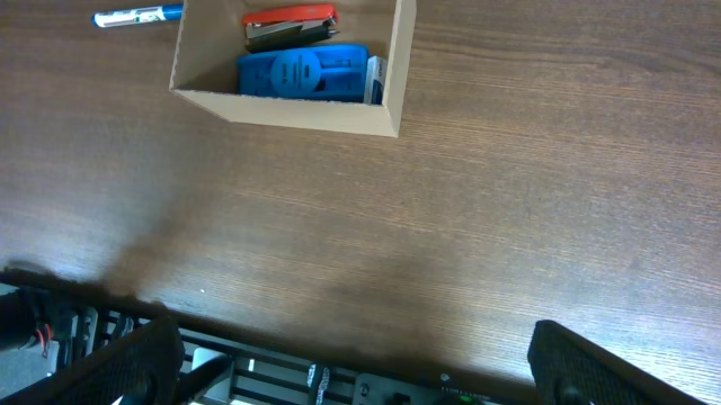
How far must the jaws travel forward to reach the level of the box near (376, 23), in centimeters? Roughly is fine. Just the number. 36
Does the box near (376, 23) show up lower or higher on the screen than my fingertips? higher
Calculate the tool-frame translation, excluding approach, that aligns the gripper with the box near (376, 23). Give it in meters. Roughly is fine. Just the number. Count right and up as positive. [0.02, 0.08]
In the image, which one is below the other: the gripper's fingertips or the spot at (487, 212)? the gripper's fingertips
